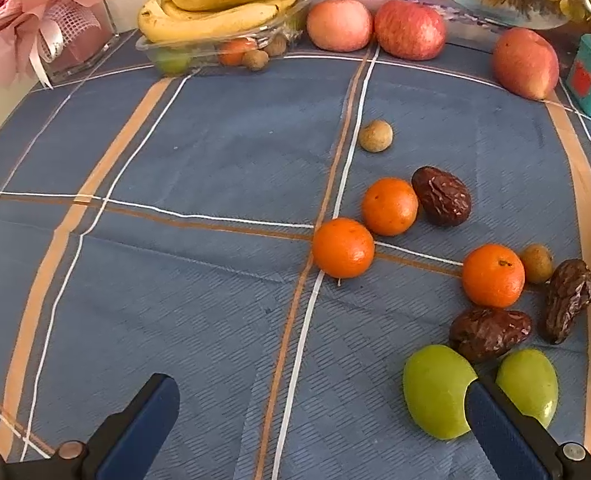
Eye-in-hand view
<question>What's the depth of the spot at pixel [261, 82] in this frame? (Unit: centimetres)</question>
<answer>about 32.3cm</answer>
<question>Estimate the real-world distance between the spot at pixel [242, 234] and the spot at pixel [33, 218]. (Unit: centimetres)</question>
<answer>about 24.3cm</answer>
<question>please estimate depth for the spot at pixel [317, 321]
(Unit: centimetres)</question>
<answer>about 19.5cm</answer>
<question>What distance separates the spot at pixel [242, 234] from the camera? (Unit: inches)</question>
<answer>about 9.2in</answer>
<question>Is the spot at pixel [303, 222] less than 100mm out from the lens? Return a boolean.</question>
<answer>false</answer>
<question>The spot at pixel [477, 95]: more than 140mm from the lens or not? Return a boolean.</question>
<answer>true</answer>
